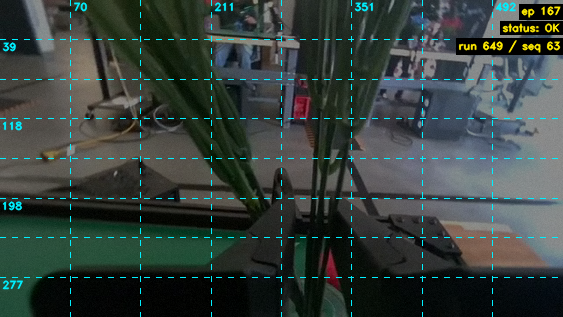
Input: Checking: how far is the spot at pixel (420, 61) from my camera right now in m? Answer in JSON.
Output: {"estimate_m": 3.06}
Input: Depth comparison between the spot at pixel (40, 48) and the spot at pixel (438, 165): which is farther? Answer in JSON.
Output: {"estimate": "spot at pixel (40, 48)"}
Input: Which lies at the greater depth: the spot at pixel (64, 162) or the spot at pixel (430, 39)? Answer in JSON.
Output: {"estimate": "spot at pixel (430, 39)"}
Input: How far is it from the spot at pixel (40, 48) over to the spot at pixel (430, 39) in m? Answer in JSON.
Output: {"estimate_m": 5.32}
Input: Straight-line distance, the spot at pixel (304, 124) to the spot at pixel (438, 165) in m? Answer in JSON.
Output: {"estimate_m": 1.39}
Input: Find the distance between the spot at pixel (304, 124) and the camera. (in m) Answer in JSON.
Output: {"estimate_m": 3.15}
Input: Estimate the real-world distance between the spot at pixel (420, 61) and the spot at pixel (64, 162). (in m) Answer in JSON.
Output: {"estimate_m": 3.42}
